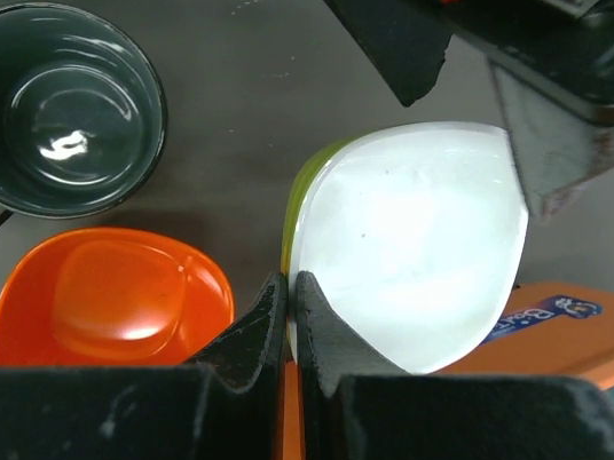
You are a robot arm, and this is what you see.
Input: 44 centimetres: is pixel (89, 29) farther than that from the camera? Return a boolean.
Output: false
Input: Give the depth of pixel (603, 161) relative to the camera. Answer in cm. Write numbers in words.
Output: seven centimetres
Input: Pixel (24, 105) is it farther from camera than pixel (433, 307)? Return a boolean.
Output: true
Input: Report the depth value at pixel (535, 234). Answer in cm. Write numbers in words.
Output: forty-two centimetres
